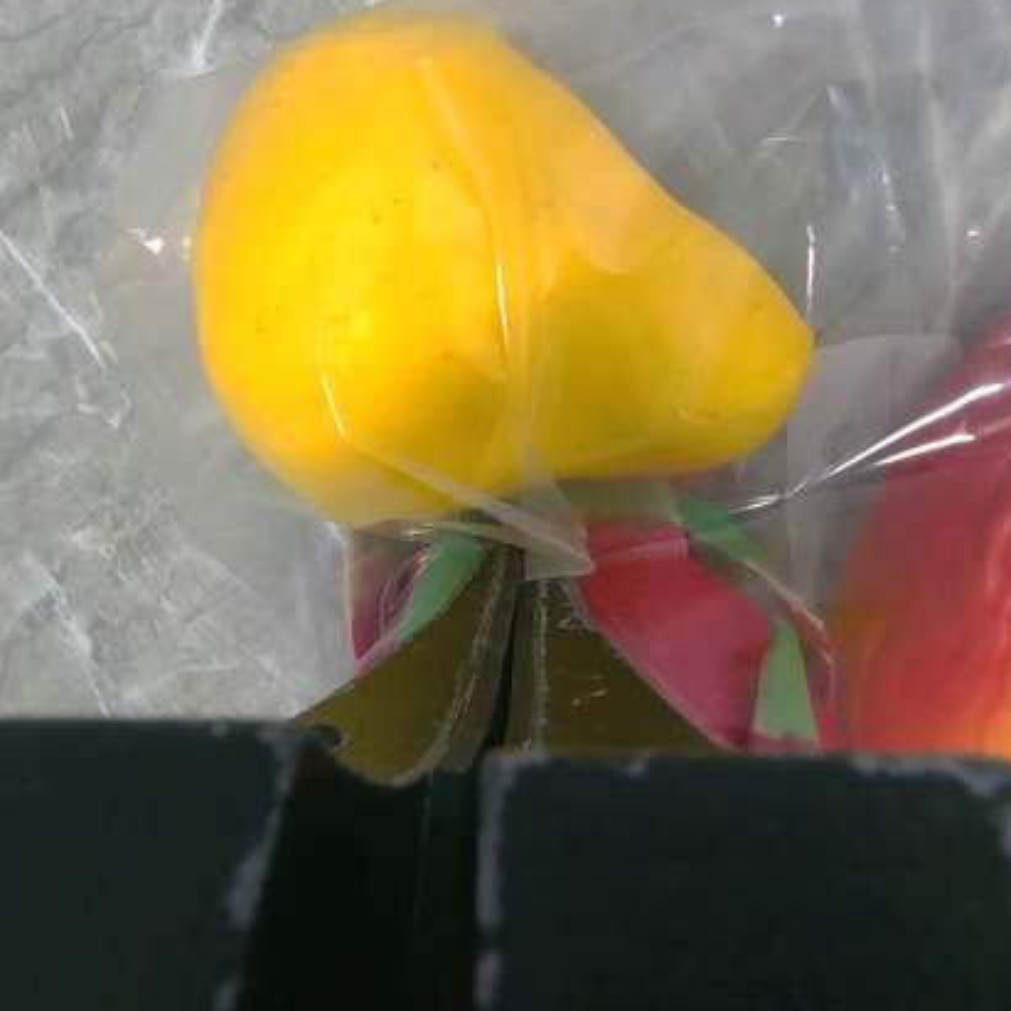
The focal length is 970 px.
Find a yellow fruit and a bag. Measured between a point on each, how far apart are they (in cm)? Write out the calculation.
Yellow fruit: at (458, 306), depth ≈ 12.2 cm
Bag: at (785, 202), depth ≈ 19.4 cm
Offset in the image plane ≈ 6.6 cm
Depth offset = 19.4 - 12.2 = 7.2 cm
Distance = sqrt(offset in the image plane^2 + depth offset^2) = sqrt(6.6^2 + 7.2^2) = 9.8 cm
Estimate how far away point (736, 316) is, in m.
0.14
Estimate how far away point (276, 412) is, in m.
0.13
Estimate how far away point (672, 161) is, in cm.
19.0
